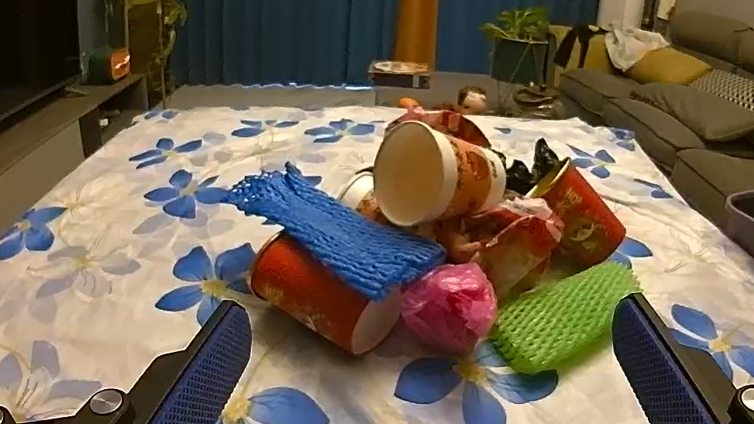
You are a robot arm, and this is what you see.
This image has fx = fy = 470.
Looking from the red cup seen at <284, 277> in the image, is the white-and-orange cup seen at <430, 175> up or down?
Up
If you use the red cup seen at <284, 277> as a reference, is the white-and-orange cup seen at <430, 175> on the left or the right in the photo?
Right
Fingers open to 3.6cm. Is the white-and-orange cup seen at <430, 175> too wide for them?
Yes
